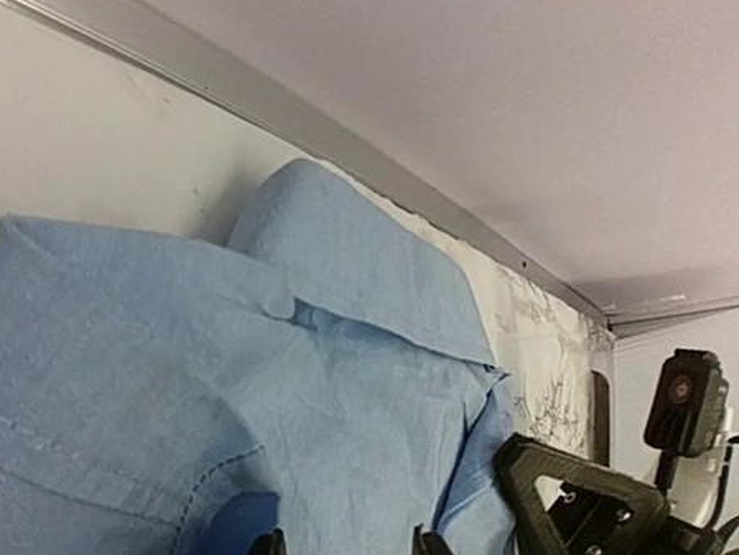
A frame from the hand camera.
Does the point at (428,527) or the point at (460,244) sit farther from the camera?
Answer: point at (460,244)
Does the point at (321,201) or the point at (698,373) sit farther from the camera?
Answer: point at (698,373)
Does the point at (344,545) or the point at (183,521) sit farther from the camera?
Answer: point at (344,545)
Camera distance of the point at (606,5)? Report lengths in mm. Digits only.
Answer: 147
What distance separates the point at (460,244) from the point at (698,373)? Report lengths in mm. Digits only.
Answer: 143
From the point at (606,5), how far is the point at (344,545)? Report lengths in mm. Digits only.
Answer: 180
